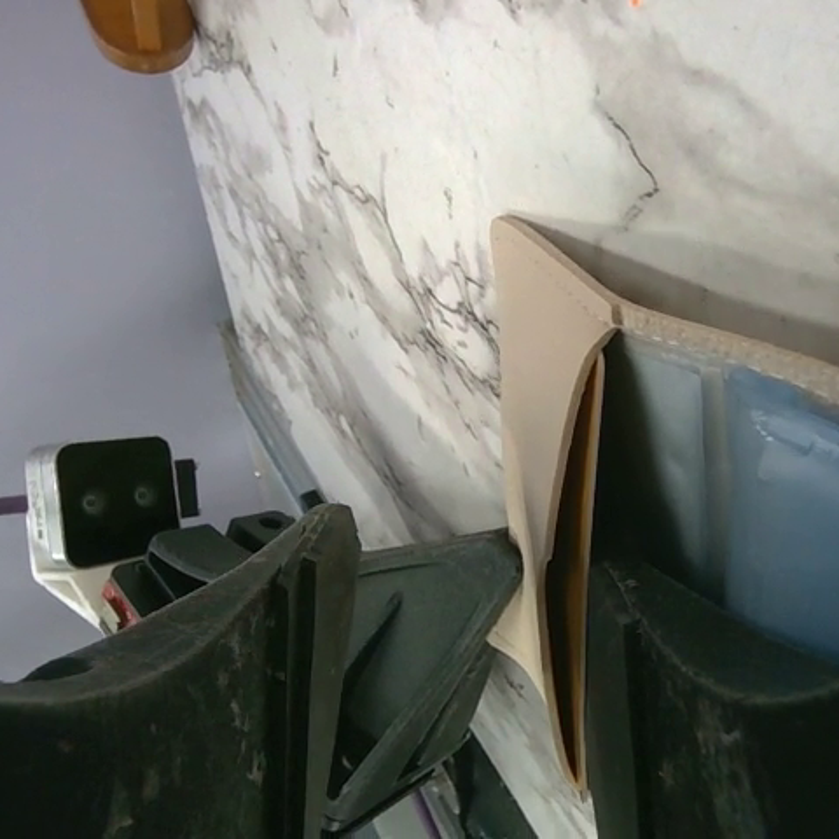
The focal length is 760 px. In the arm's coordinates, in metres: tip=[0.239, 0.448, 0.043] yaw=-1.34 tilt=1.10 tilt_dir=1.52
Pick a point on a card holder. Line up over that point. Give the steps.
Card holder: at (546, 420)
Where the gripper would land: (538, 490)
Offset right in the image ≈ 0.001 m
Offset up in the image ≈ 0.018 m
Image right, in the arm's axes = (cos(yaw), sin(yaw)) = (cos(-1.34), sin(-1.34)) = (0.229, -0.973)
Image up, in the arm's axes = (-sin(yaw), cos(yaw)) = (0.973, 0.229)
Move = offset right × image right + offset up × image up = 0.001 × (0.229, -0.973) + 0.018 × (0.973, 0.229) = (0.018, 0.003) m
Target = tip + move = (0.239, 0.448) + (0.018, 0.003) = (0.257, 0.451) m
Length of the move = √(0.018² + 0.003²) = 0.018 m
Lined up before the move (within 0.02 m)? 0.018 < 0.02, so yes
